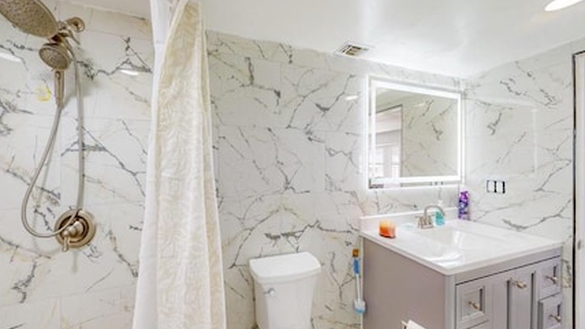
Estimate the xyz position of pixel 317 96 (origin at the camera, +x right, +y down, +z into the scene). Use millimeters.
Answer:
(124, -449, 1675)

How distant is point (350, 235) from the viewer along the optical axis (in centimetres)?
177

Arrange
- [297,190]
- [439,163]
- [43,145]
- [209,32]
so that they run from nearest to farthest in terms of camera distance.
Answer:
[43,145] < [209,32] < [297,190] < [439,163]

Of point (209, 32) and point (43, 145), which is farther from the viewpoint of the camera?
point (209, 32)

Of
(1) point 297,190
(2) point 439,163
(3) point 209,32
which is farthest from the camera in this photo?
(2) point 439,163

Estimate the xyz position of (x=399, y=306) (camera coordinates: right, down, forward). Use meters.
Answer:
(0.56, 0.79, 1.52)

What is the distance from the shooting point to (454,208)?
2291mm

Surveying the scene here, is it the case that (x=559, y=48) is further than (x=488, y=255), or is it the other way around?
(x=559, y=48)

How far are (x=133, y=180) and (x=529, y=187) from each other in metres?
2.47

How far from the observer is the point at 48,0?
952mm

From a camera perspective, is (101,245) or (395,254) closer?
(101,245)

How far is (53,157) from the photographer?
3.13 feet

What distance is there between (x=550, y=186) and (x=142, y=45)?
2.55 metres

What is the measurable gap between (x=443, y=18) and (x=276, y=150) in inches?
42.9

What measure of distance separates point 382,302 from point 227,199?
113 cm

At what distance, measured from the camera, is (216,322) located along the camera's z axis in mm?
878

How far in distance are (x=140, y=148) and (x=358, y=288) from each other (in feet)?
5.24

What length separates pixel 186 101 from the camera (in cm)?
80

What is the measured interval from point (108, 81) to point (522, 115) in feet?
8.45

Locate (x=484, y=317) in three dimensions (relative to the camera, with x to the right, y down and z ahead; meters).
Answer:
(0.91, 0.76, 1.42)

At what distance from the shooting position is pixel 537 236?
6.25 feet

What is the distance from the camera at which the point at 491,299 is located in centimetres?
145

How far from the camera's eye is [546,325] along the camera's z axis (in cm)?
168
